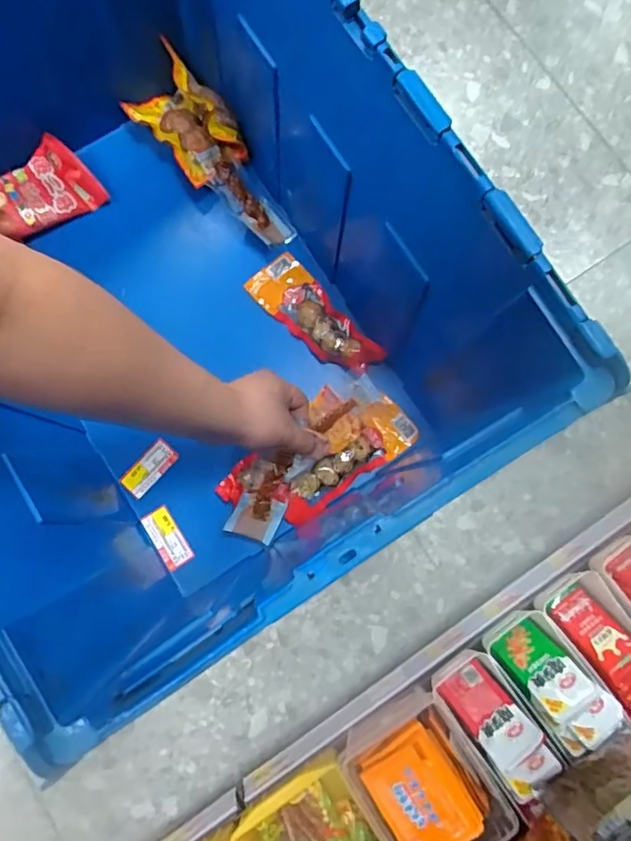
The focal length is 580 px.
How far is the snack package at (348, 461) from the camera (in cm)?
62.2
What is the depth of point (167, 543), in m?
0.61
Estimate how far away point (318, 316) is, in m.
0.64
